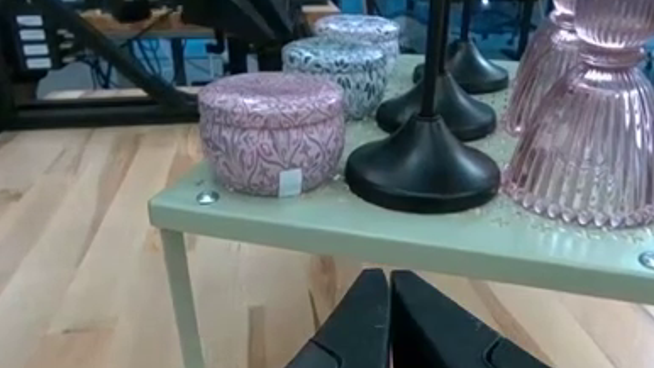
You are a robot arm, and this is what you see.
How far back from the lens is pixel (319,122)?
8.8in.
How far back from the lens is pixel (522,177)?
8.9in.
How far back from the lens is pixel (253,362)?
13.3in.
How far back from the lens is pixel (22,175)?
23.3in.
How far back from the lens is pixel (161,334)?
14.2in.
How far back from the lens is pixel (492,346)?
2.9in.
